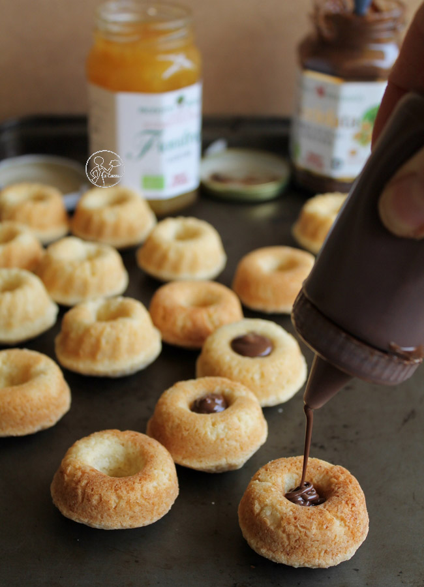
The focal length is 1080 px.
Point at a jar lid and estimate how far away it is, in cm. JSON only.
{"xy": [244, 174], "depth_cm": 68.9}
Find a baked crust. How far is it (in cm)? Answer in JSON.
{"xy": [115, 481], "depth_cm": 41.1}
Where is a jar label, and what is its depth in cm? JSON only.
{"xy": [150, 136], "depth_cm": 60.1}
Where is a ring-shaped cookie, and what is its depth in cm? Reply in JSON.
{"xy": [301, 522], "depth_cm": 39.5}
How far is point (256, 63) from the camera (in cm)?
70.4
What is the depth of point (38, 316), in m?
0.522
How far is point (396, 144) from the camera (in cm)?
32.1
